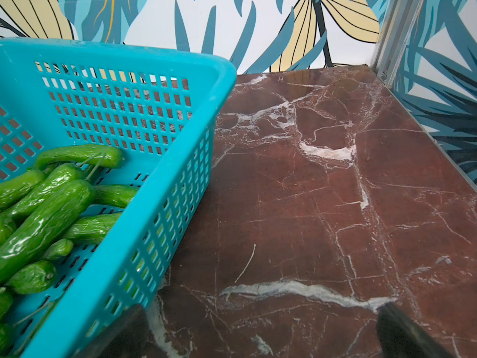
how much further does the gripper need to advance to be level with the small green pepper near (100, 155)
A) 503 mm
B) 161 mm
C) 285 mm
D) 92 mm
B) 161 mm
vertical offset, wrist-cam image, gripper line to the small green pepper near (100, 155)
3 mm up.
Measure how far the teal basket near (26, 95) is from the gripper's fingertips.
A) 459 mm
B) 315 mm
B) 315 mm
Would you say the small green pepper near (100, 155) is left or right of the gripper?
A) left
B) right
A) left
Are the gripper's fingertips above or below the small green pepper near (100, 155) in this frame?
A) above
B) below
B) below
